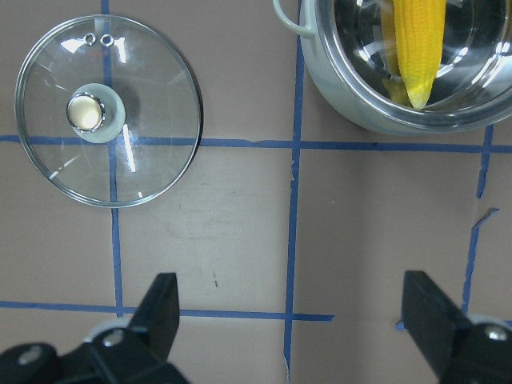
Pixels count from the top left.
Does the pot near <475, 107> sit on the left-hand side of the gripper in this picture?
[A] No
[B] Yes
=> [A] No
Robot, is the corn near <418, 18> under 0.7 m from your finger tips?
[A] No
[B] Yes
=> [B] Yes
How far does the hand need to go straight ahead to be even with the pot near <475, 107>?
[A] 0.210 m
[B] 0.090 m
[C] 0.138 m
=> [A] 0.210 m
